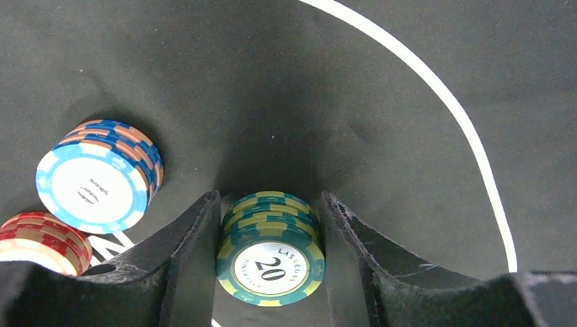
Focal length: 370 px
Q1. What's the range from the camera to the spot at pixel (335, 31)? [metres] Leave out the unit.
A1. 0.125

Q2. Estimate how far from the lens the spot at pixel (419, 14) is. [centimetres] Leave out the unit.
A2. 12.5

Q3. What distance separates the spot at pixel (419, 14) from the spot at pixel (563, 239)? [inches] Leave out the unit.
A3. 5.5

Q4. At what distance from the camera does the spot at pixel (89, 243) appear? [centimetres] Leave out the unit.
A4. 16.2

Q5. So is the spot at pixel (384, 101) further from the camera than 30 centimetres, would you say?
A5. no

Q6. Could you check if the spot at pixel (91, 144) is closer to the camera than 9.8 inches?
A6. yes

